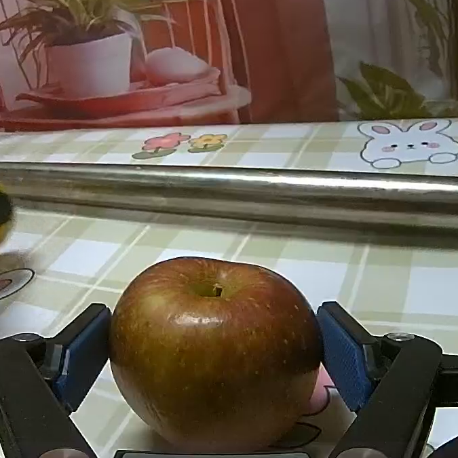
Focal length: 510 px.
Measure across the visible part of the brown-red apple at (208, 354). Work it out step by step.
Physical size ≈ 5.4 cm
Opposite edges: (110, 354), (322, 354)
Apparent size = 322 − 110 = 212 px
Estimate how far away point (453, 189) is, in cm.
22.1
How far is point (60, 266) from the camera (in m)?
0.285
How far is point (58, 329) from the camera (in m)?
0.236
